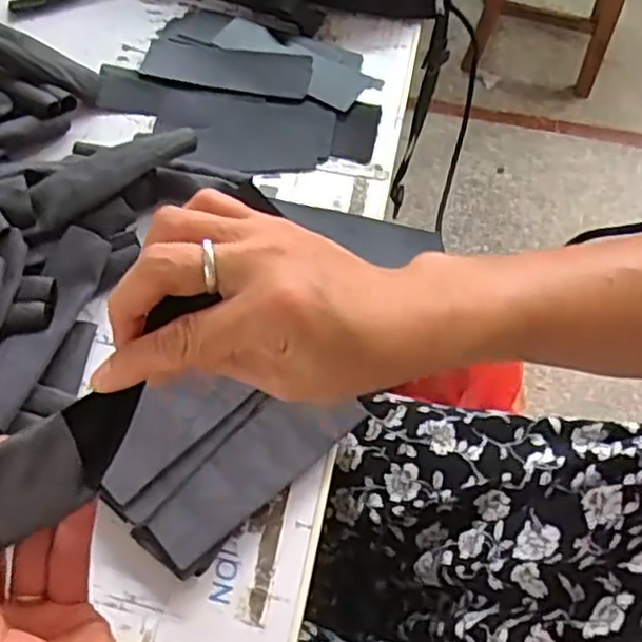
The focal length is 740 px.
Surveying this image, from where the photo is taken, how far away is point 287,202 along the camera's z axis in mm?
590

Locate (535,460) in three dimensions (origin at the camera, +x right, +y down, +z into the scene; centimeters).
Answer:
(15.5, 10.1, 56.5)

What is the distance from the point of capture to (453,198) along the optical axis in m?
1.575

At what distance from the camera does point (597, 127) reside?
169.9 cm

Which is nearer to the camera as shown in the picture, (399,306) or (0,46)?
(399,306)

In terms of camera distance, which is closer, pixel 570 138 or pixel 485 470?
pixel 485 470

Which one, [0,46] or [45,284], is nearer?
[45,284]

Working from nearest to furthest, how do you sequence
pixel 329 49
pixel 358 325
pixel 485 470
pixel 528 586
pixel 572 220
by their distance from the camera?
pixel 358 325, pixel 528 586, pixel 485 470, pixel 329 49, pixel 572 220

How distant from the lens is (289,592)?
1.491 ft

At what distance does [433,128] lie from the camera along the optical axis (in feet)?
5.429

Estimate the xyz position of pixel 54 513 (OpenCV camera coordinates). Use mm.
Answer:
(-107, 77, 299)

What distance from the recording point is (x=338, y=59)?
2.138 feet

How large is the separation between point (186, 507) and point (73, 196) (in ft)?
0.743

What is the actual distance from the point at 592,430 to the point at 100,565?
0.368m

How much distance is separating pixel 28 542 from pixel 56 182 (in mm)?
282

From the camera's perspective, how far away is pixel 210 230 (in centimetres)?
29.9

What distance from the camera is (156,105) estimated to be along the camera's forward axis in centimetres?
62.4

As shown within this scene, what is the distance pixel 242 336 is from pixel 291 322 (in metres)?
0.020

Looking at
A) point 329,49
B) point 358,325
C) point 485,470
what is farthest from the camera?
point 329,49

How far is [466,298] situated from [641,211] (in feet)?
4.905

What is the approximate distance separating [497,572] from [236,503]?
0.523 feet

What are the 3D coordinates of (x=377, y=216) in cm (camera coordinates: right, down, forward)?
(4.5, -8.4, 59.6)

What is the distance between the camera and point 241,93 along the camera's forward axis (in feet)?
2.072
